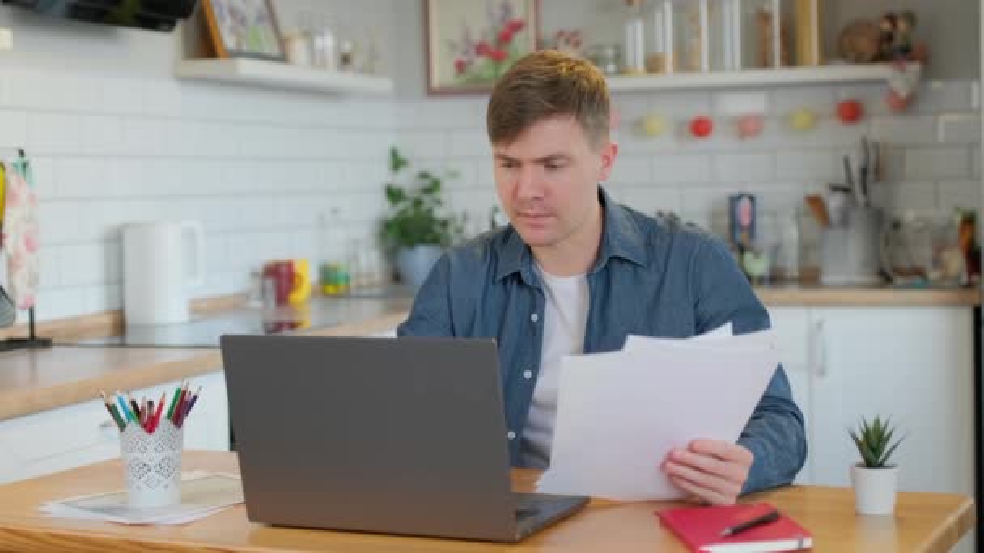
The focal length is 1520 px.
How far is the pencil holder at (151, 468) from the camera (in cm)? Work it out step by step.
Edges: (163, 418), (163, 507)
True span parallel to the image plane ≈ 12.2 cm
Span in the image = 507 - 418 = 89 px
Depth = focal length · true span / span in the image = 1520 · 12.2 / 89 = 208.4 cm
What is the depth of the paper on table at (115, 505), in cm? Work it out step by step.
Edges: (51, 516), (240, 477)
True span parallel to the image plane ≈ 26.6 cm
Span in the image = √((240 - 51)² + (516 - 477)²) = 193 px
Depth = focal length · true span / span in the image = 1520 · 26.6 / 193 = 209.5 cm
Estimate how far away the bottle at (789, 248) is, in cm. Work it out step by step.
Edges: (790, 208), (786, 280)
True span parallel to the image plane ≈ 24.5 cm
Span in the image = √((790 - 786)² + (280 - 208)²) = 72 px
Depth = focal length · true span / span in the image = 1520 · 24.5 / 72 = 517.2 cm
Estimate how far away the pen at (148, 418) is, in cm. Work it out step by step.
Edges: (152, 401), (147, 432)
True span parallel to the image plane ≈ 4.4 cm
Span in the image = √((152 - 147)² + (432 - 401)²) = 31 px
Depth = focal length · true span / span in the image = 1520 · 4.4 / 31 = 215.7 cm
